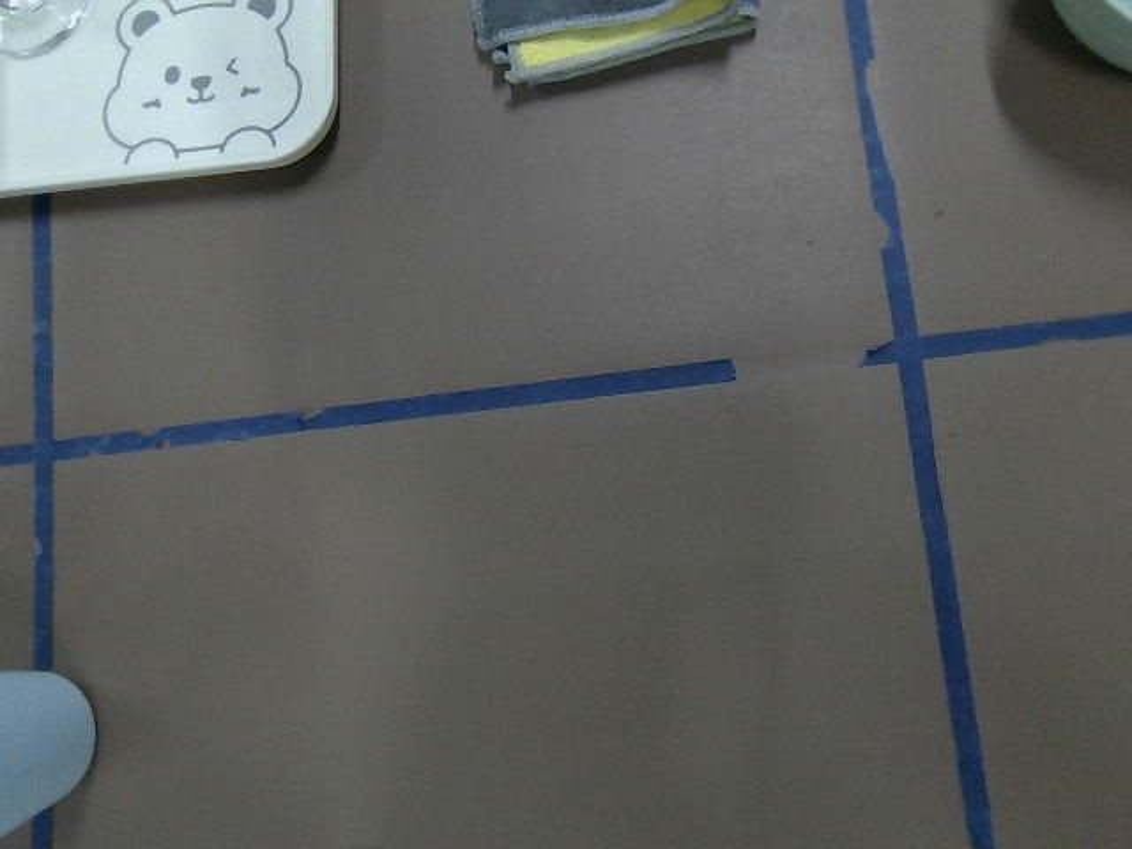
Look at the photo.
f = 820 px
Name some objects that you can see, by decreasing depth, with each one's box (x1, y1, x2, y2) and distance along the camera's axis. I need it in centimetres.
white bear tray: [0, 0, 336, 196], 40.4 cm
folded cloth: [493, 0, 759, 83], 36.7 cm
blue tape: [0, 359, 738, 469], 35.3 cm
blue tape: [861, 311, 1132, 366], 33.4 cm
light blue cup: [0, 672, 96, 837], 33.1 cm
blue tape: [845, 0, 996, 849], 32.5 cm

